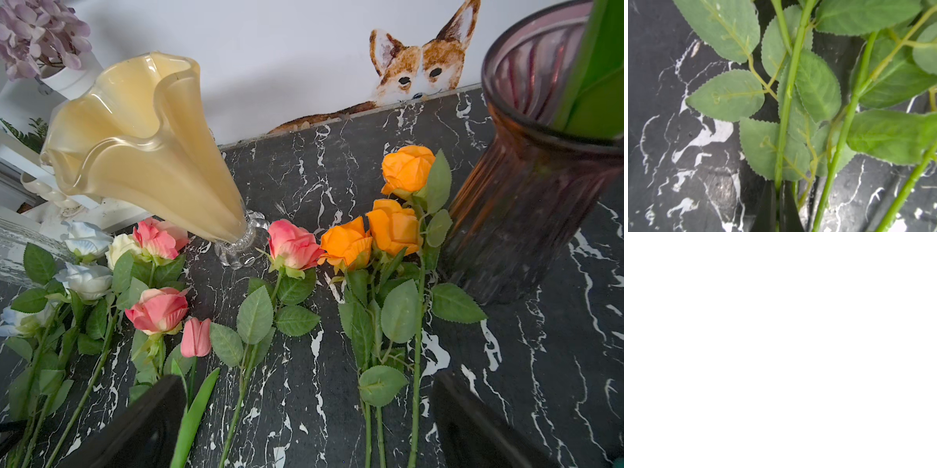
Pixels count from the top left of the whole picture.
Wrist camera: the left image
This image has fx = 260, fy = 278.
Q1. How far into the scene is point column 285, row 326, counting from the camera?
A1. 31.5 centimetres

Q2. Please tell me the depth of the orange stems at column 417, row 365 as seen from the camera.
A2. 25.2 centimetres

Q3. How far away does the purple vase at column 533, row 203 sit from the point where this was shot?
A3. 16.2 centimetres

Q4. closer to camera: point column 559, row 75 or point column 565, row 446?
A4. Point column 559, row 75

